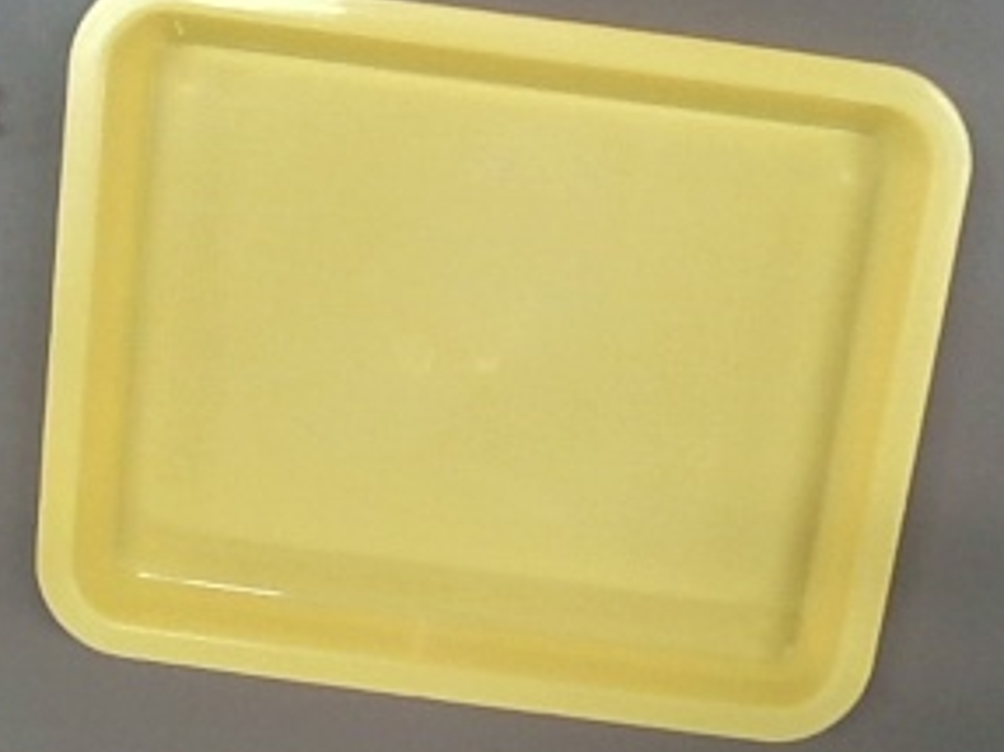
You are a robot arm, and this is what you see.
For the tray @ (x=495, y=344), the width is 33.3cm.
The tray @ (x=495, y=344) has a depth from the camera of 54.2cm.
